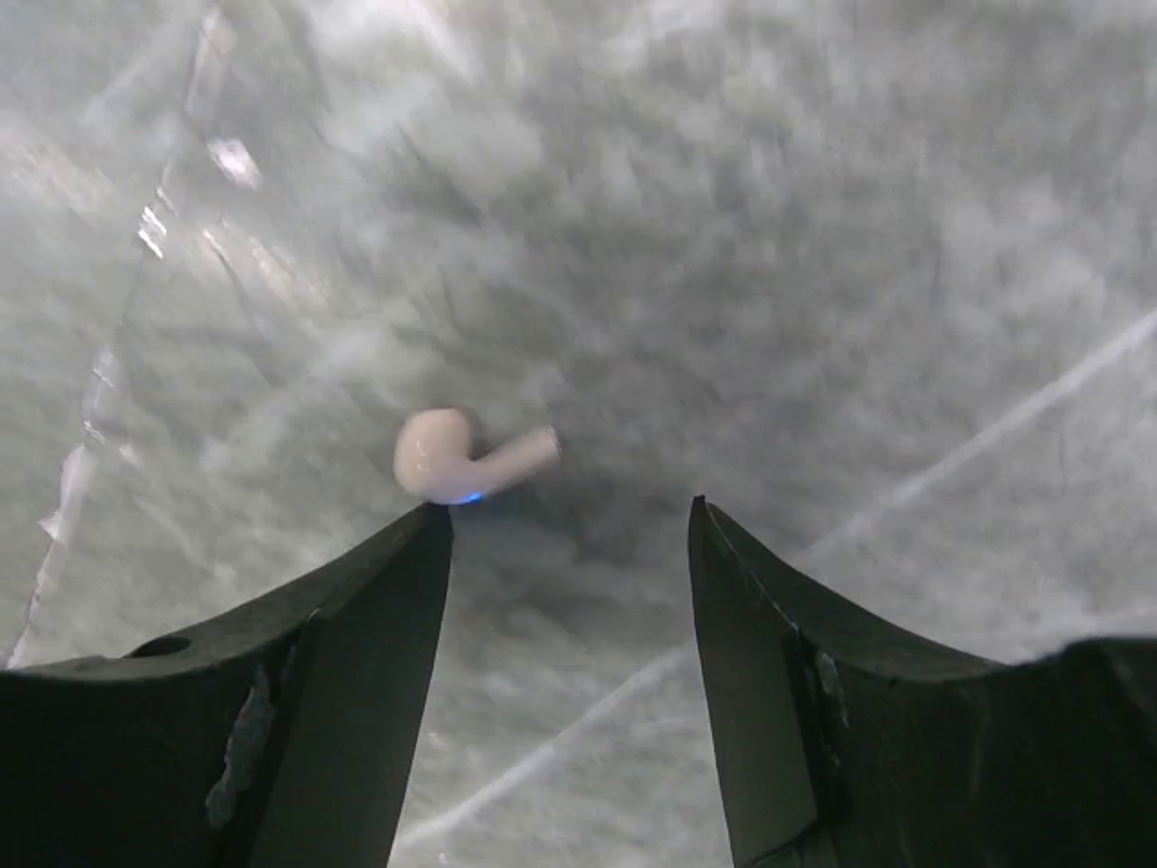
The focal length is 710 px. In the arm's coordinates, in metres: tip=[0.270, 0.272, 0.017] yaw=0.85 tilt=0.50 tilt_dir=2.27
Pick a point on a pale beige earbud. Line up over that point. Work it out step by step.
Pale beige earbud: at (461, 456)
Going straight down, the gripper lands at: (565, 505)
Error right in the picture ≈ -0.021 m
Error up in the picture ≈ 0.013 m
Picture right, in the arm's axes = (cos(yaw), sin(yaw)) = (cos(0.85), sin(0.85)) = (0.660, 0.751)
Picture up, in the arm's axes = (-sin(yaw), cos(yaw)) = (-0.751, 0.660)
Move = error right × picture right + error up × picture up = -0.021 × (0.660, 0.751) + 0.013 × (-0.751, 0.660) = (-0.024, -0.007) m
Target = tip + move = (0.270, 0.272) + (-0.024, -0.007) = (0.246, 0.265) m
Distance to move = √((-0.024)² + (-0.007)²) = 0.025 m
Lined up before moving (within 0.02 m)? 0.025 ≥ 0.02, so no
